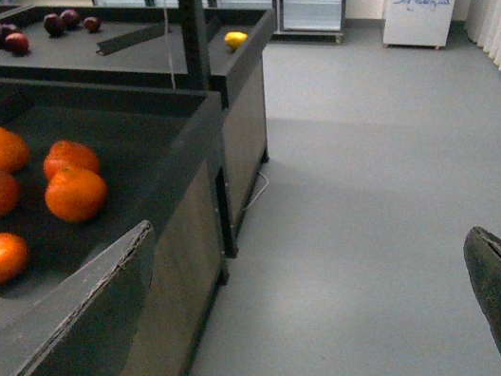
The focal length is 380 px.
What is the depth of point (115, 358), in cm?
8.1
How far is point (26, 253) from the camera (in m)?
0.593
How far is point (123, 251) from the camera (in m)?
0.084
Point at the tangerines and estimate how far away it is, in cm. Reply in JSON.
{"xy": [74, 191], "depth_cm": 65.3}
